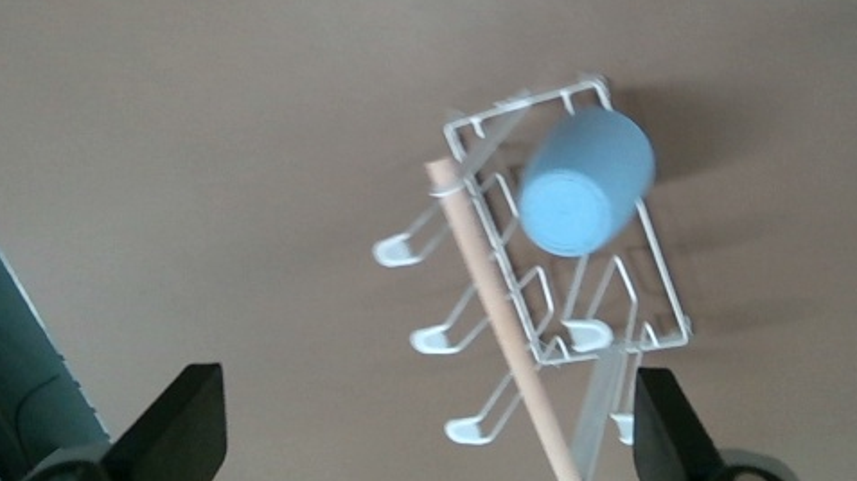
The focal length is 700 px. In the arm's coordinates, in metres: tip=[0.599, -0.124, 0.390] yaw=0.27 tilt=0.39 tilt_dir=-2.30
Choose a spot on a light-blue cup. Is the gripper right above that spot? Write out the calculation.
Light-blue cup: at (584, 178)
Going straight down, the gripper lands at: (631, 80)
Offset right in the image ≈ -0.005 m
Offset up in the image ≈ -0.023 m
Image right, in the arm's axes = (cos(yaw), sin(yaw)) = (cos(0.27), sin(0.27)) = (0.964, 0.267)
Image up, in the arm's axes = (-sin(yaw), cos(yaw)) = (-0.267, 0.964)
Move = offset right · image right + offset up · image up = -0.005 · (0.964, 0.267) + (-0.023) · (-0.267, 0.964) = (0.001, -0.024) m
Goal = tip + move = (0.599, -0.124) + (0.001, -0.024) = (0.600, -0.148) m
Distance to move = √(0.001² + (-0.024)²) = 0.024 m
Lined up (within 0.02 m)? 0.024 ≥ 0.02, so no
